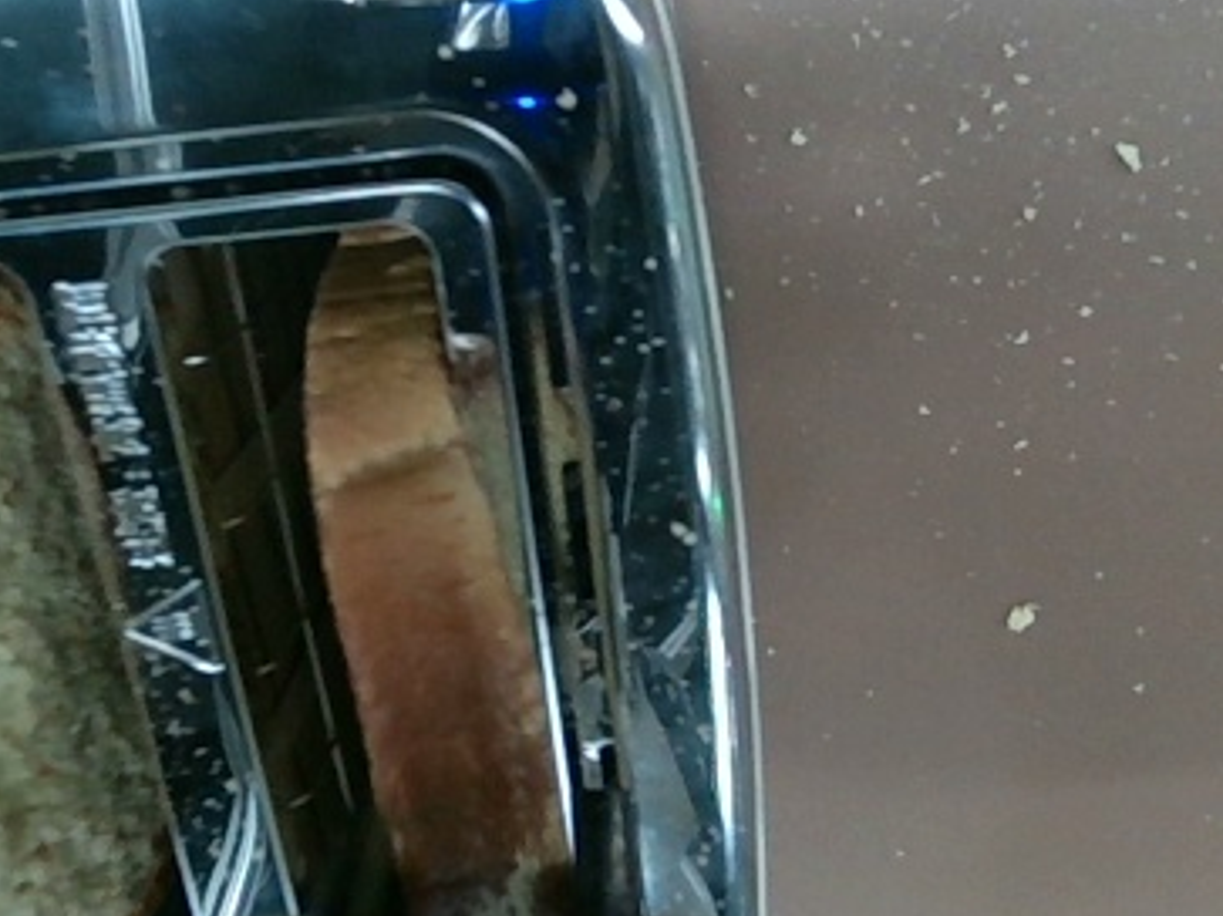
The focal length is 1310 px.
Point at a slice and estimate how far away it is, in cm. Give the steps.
Pixel: (416, 557)
Edges: (358, 704), (536, 670)
Apparent span = √((536 − 358)² + (704 − 670)²) = 181 px
Physical span ≈ 1.9 cm
Depth = focal length × physical span / apparent span = 1310 × 1.9 / 181 = 13.8 cm
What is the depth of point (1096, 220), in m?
0.332
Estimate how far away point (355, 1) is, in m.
0.143
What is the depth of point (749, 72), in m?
0.323
